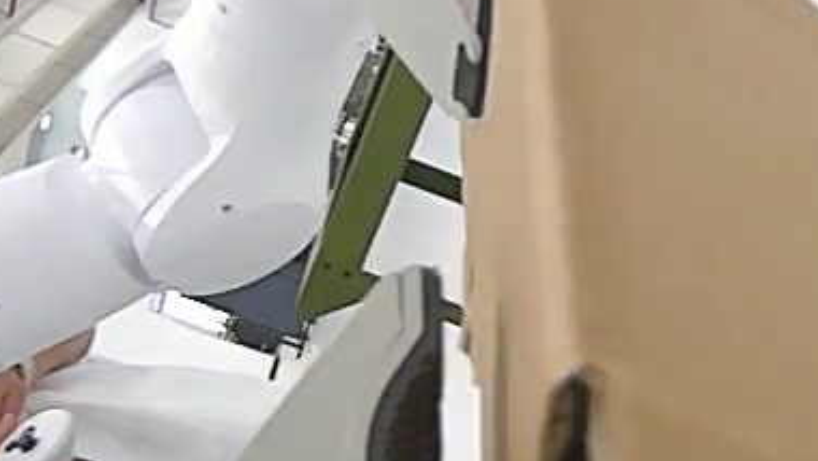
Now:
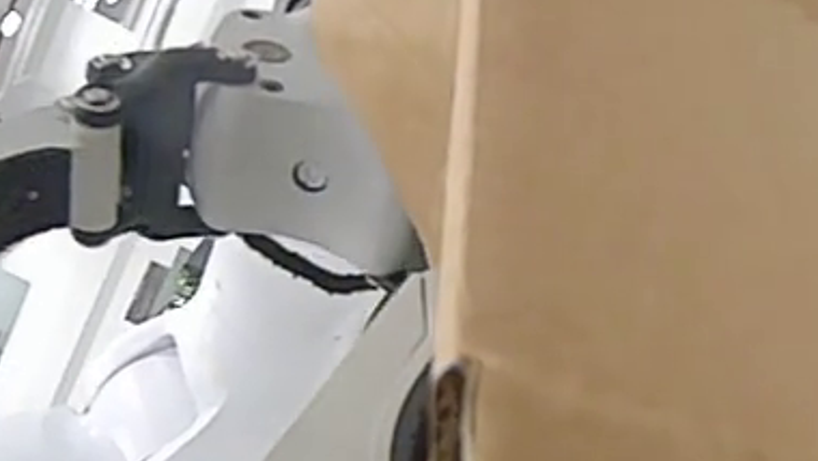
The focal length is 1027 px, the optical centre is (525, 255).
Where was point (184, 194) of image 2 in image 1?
moved
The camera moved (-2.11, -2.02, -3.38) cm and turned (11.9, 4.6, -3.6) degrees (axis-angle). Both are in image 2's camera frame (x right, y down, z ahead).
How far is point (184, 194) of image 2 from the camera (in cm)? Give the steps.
In image 1: it moved, so can't triangulate
Depth by eye ≈ 24.1 cm
